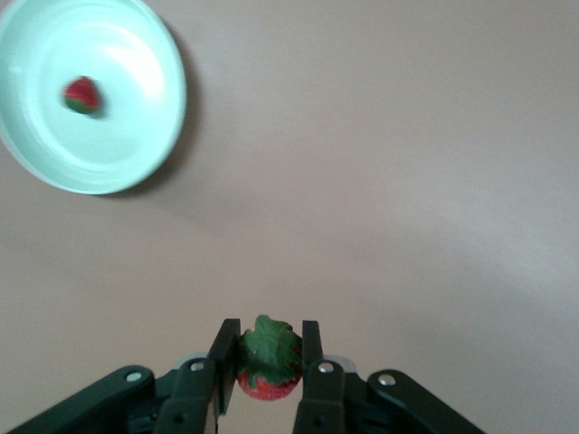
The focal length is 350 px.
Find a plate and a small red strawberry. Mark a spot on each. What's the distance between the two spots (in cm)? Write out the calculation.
Plate: at (115, 42), depth ≈ 34.3 cm
Small red strawberry: at (81, 95), depth ≈ 33.3 cm
Difference across the image ≈ 6.2 cm
Depth difference = 34.3 − 33.3 = 1.0 cm
Straight-line distance = √(difference across the image² + depth difference²) = √(6.2² + 1.0²) = 6.3 cm
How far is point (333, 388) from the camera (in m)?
0.106
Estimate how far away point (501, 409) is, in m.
0.376
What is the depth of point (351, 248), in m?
0.359
